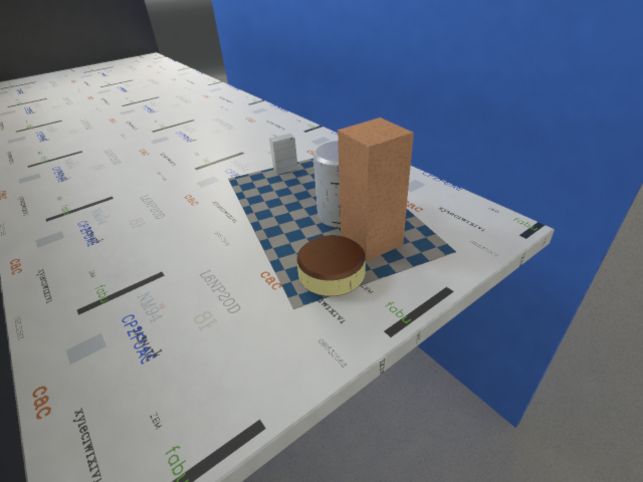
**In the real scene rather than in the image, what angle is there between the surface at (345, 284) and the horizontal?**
~90 degrees

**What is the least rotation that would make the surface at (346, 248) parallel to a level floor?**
~0 degrees

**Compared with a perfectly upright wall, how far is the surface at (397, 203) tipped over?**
~0 degrees

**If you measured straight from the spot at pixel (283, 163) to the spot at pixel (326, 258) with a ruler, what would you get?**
~303 millimetres

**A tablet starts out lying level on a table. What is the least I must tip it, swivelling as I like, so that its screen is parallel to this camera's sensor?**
~52 degrees

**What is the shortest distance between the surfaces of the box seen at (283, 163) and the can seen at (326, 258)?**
~252 millimetres

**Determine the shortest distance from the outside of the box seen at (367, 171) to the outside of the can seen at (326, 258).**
~8 millimetres

